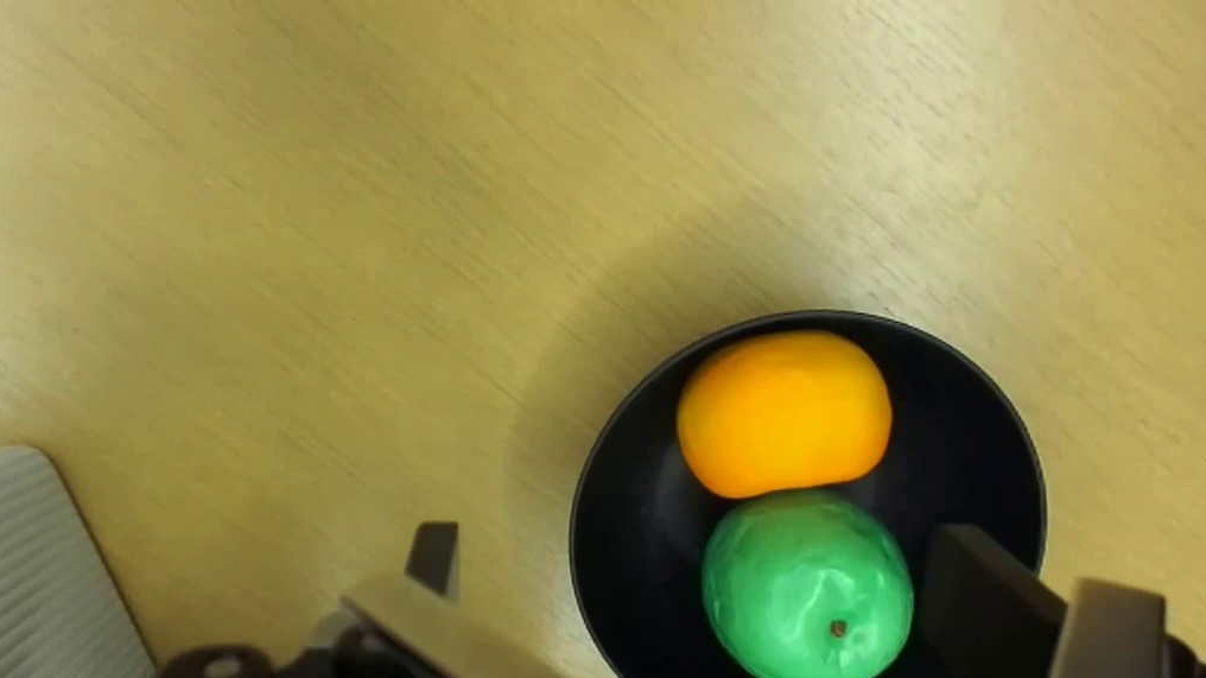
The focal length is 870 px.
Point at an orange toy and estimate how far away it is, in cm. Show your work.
Position in the image: (782, 411)
Edges: (677, 429), (888, 395)
Size in pixels = √((888 - 677)² + (429 - 395)²) = 214 px
Physical size ≈ 7.7 cm
Depth = focal length × physical size / size in pixels = 870 × 7.7 / 214 = 31.3 cm
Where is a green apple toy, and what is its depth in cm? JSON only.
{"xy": [805, 594], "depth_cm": 31.7}
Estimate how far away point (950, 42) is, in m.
0.33
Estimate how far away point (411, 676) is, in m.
0.10
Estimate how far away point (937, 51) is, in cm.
33.1
